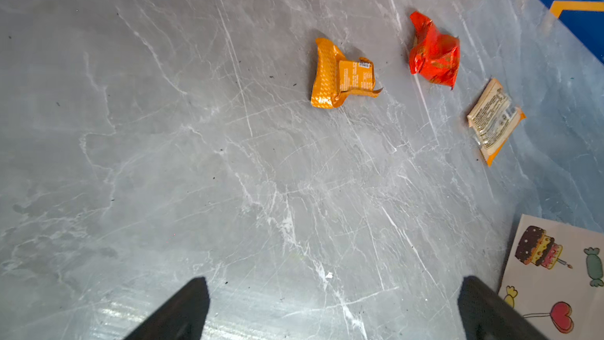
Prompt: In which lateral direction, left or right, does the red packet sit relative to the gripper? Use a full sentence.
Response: Relative to my fingers, the red packet is on my right.

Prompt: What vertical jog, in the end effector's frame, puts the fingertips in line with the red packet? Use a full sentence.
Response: In the end effector frame, the vertical misalignment between the approach axis and the red packet is 3.8 cm up.

